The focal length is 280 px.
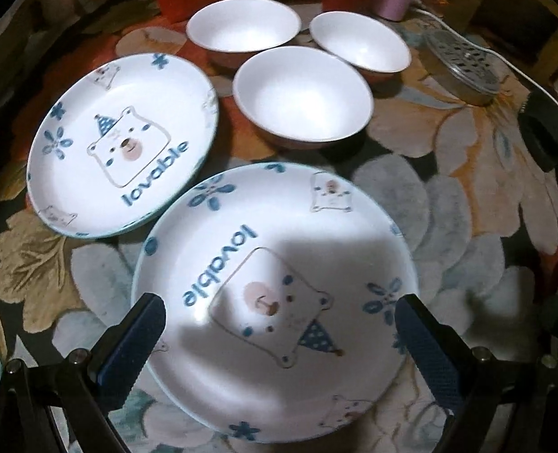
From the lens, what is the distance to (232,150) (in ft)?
0.749

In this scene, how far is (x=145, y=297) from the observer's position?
97 millimetres

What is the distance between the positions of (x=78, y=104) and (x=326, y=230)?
0.885 feet

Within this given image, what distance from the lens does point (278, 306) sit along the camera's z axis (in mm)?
187

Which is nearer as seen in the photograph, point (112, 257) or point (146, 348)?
point (146, 348)

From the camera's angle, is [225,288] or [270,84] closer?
[225,288]

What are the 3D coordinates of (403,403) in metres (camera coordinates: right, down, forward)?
(0.101, 0.147, 0.177)

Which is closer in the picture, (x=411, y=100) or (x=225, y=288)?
(x=225, y=288)

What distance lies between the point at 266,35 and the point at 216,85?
79mm

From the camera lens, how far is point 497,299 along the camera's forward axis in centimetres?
20.9

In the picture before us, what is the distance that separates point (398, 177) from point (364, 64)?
0.468ft

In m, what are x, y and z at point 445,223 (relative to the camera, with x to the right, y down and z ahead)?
(0.156, -0.002, 0.227)

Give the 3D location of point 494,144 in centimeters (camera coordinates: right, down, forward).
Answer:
(28.2, -10.5, 27.0)

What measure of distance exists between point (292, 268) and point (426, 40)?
34.9 cm

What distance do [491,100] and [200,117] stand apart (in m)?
0.415

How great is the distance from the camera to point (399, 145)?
24.8 centimetres

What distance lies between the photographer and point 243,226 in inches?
7.86

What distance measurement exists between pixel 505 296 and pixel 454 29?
18.23 inches

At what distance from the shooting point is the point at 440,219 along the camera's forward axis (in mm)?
228

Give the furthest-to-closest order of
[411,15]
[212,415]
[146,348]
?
[411,15], [212,415], [146,348]

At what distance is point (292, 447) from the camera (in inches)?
6.34

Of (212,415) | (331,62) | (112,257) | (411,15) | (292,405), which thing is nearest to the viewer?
(212,415)

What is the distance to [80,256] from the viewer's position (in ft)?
0.618
